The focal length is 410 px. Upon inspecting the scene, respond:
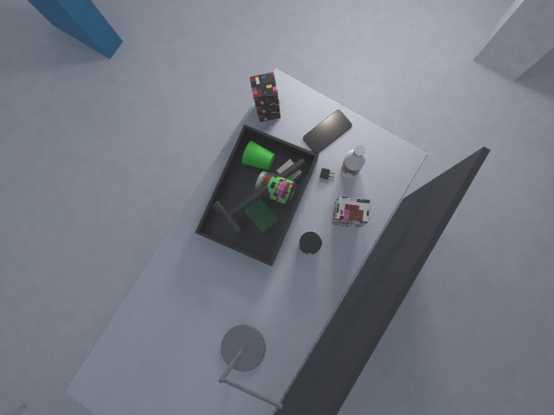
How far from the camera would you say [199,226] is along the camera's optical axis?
1283mm

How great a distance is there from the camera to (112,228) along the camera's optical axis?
2.064m

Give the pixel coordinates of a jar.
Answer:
(276,187)

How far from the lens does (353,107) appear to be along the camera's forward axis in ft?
6.842

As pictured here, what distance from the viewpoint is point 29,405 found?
6.446 feet

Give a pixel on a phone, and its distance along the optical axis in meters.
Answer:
(327, 131), 1.373 meters

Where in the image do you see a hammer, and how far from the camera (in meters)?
(251, 200), 1.233 meters

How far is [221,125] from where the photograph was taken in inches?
83.05

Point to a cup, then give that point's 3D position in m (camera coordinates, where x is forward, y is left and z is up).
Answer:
(257, 156), at (1.305, 0.062, 0.161)

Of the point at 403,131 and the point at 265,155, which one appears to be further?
the point at 403,131

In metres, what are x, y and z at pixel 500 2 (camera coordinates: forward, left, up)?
(2.123, -1.154, 1.061)

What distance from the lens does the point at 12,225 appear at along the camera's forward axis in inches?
82.46

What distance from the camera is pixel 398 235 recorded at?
1556 mm

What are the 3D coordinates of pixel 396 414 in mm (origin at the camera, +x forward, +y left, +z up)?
(1872, -545, -943)

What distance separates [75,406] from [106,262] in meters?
0.689

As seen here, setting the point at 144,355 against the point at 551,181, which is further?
the point at 551,181

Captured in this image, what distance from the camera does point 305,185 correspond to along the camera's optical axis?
1.284m

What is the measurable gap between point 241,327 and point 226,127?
1.141 m

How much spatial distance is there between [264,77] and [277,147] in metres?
0.254

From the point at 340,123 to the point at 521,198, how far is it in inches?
45.70

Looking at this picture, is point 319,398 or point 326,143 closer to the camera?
point 319,398
